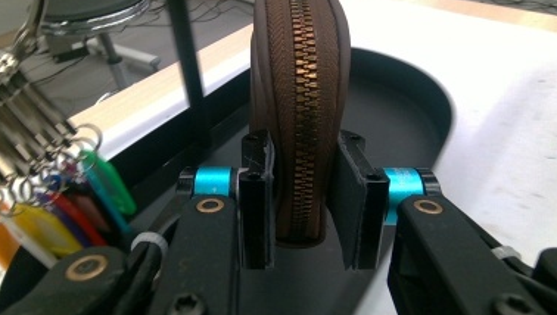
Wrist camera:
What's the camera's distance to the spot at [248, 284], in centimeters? 16.2 cm
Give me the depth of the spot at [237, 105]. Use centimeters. 25.9 cm
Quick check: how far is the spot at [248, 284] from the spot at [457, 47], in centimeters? 32.5 cm
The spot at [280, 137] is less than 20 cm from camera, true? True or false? true
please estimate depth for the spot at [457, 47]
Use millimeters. 339 mm
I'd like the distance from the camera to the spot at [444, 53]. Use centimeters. 32.9 cm
